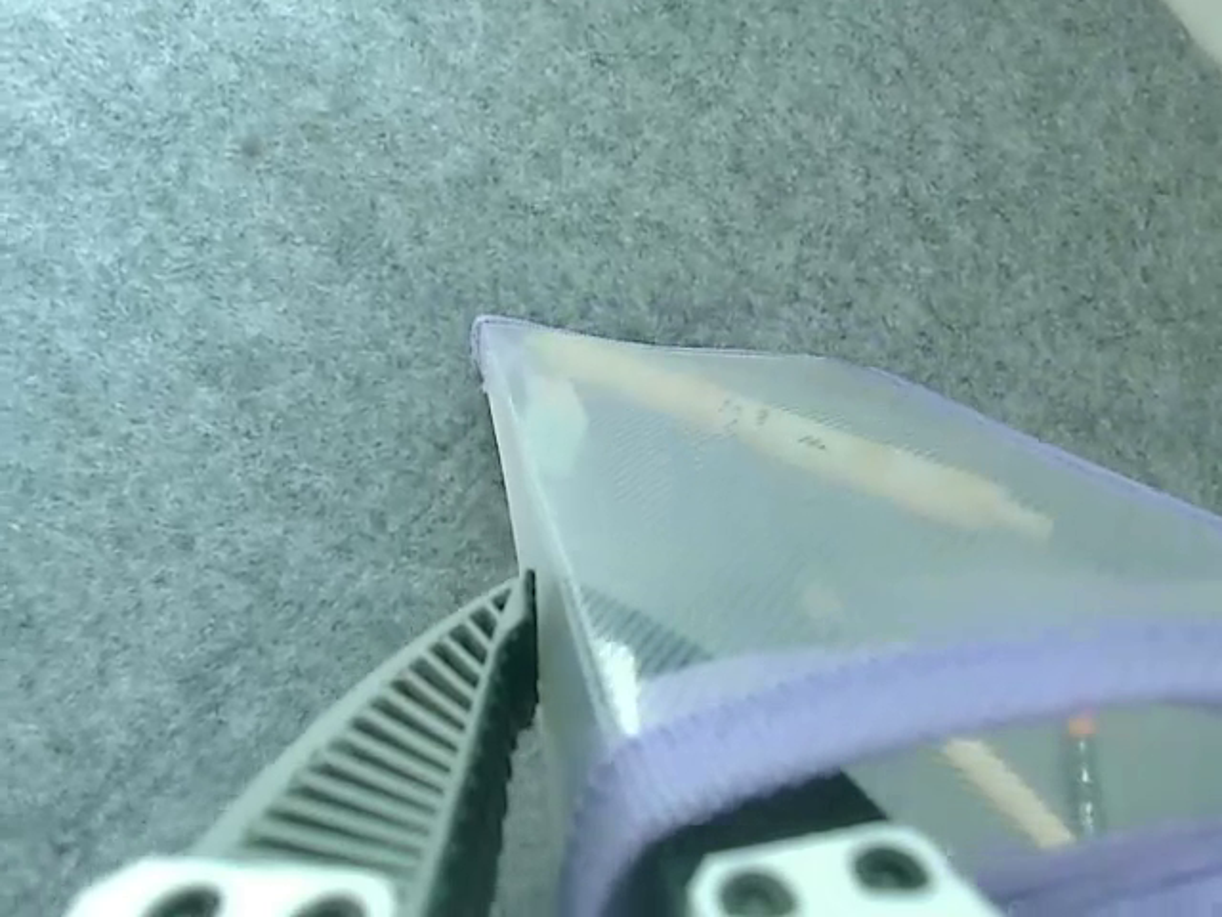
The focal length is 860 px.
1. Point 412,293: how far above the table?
Its height is 0.0 cm.
